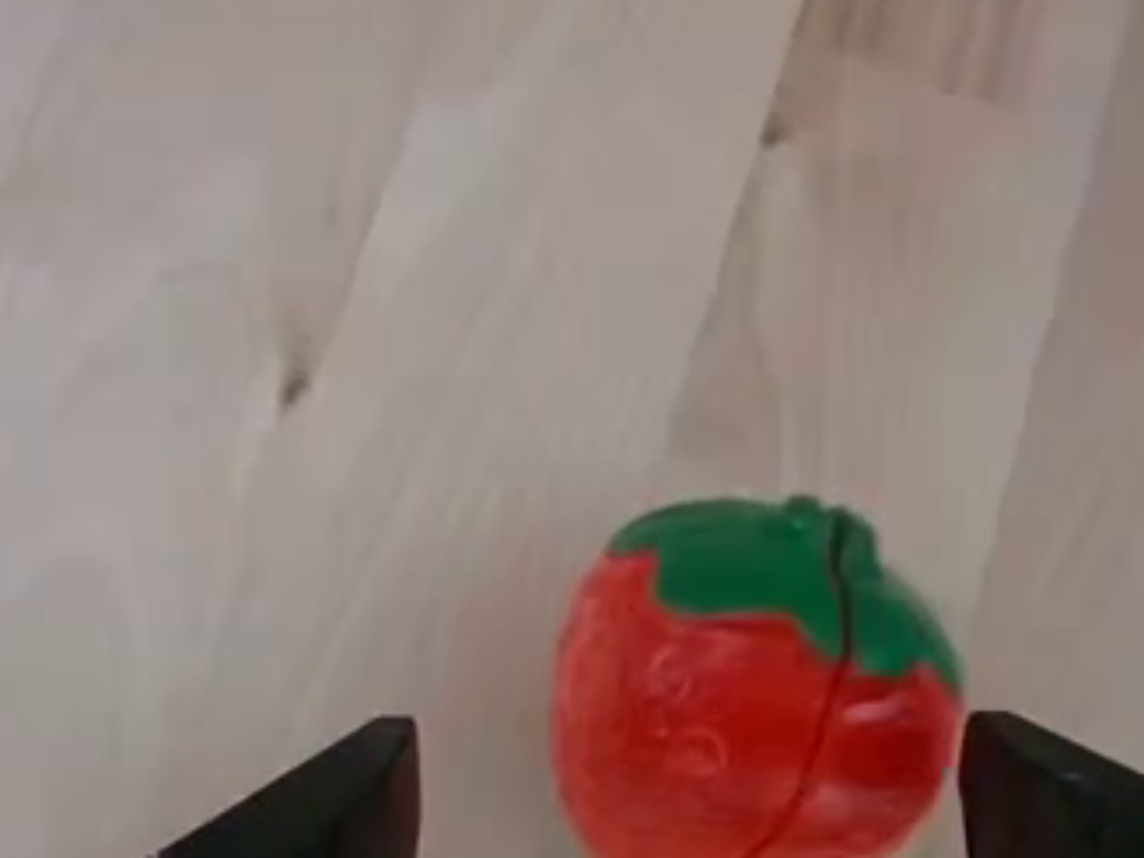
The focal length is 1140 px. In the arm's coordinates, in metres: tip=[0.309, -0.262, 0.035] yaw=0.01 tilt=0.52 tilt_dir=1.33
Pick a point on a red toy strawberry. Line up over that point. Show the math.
Red toy strawberry: pixel (753, 656)
Where the gripper would land: (648, 765)
Error right in the image: about 0.009 m
Error up in the image: about 0.011 m
Image right, in the arm's axes = (cos(yaw), sin(yaw)) = (cos(0.01), sin(0.01)) = (1.000, 0.010)
Image up, in the arm's axes = (-sin(yaw), cos(yaw)) = (-0.010, 1.000)
Move = error right * image right + error up * image up = 0.009 * (1.000, 0.010) + 0.011 * (-0.010, 1.000) = (0.009, 0.011) m
Target = tip + move = (0.309, -0.262) + (0.009, 0.011) = (0.318, -0.251) m
Distance to move = sqrt(0.009^2 + 0.011^2) = 0.014 m
Lined up to begin with (within 0.02 m)? 0.014 < 0.02, so yes
